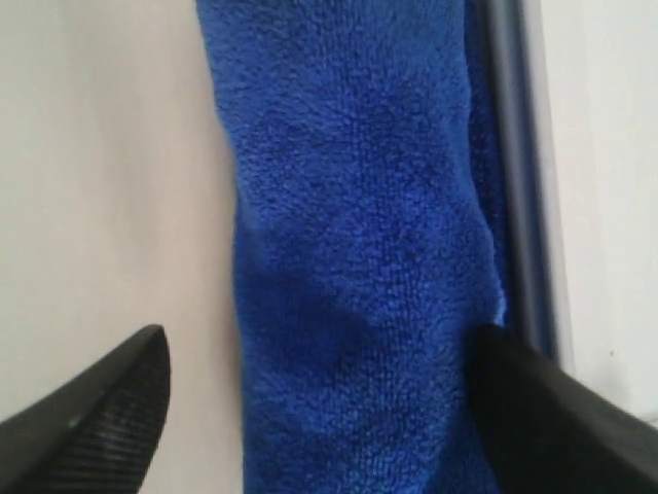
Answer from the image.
1. Which is the more faraway one, the point at x=217, y=364 or the point at x=532, y=434?
My answer is the point at x=217, y=364.
2. I need the actual distance from the point at x=126, y=91 to the point at x=265, y=283, not the on-screen one.
That's roughly 0.066 meters.
3. Checking: how far is the point at x=478, y=187 from my camera right now?
The point at x=478, y=187 sits about 0.132 meters away.
4. The point at x=265, y=283 or the point at x=217, y=425: which one is nearer the camera?
The point at x=265, y=283, I think.
5. Please report the distance between the lens and the point at x=585, y=366.
The camera is 0.164 meters from the point at x=585, y=366.
6. What is the direct line distance between the point at x=585, y=366 and the point at x=532, y=434?
~0.089 meters
7. How far is the point at x=217, y=364 to the point at x=217, y=425?
Approximately 0.017 meters.
8. How far back from the lens is the point at x=126, y=91?
Around 0.133 meters.
